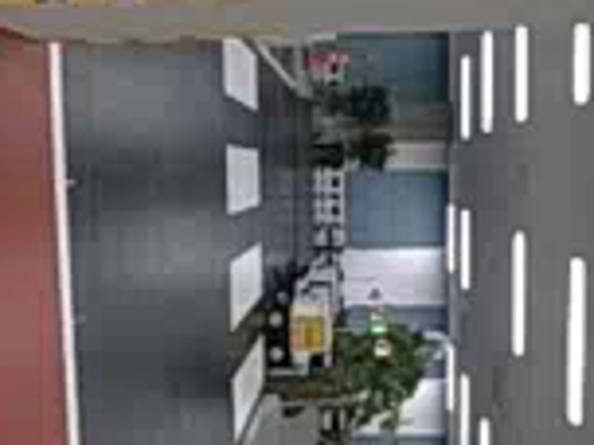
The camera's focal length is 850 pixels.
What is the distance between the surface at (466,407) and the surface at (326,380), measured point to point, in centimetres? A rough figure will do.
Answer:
154 cm
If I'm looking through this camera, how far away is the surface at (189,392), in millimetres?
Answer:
5190 mm
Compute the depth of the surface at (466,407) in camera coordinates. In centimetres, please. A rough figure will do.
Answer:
893 cm
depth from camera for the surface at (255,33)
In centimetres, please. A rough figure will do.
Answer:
271 cm
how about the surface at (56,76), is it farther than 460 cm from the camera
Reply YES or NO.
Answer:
NO
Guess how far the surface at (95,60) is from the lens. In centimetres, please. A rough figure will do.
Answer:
354 cm
